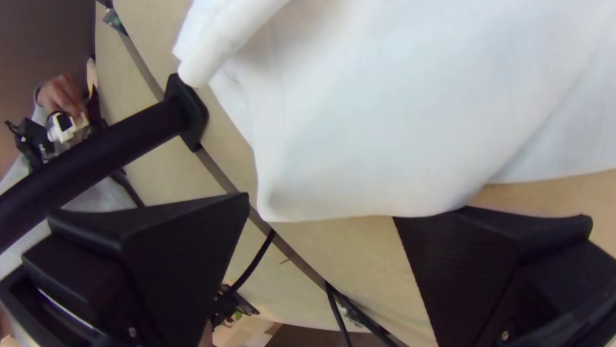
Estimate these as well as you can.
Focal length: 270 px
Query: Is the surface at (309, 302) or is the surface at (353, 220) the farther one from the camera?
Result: the surface at (309, 302)
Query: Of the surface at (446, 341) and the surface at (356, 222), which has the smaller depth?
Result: the surface at (446, 341)
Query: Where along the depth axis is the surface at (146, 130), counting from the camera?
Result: around 6.0 in
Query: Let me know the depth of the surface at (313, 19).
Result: around 3.6 in
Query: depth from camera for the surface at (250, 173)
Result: around 6.9 in
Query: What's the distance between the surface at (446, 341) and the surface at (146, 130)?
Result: around 7.7 in
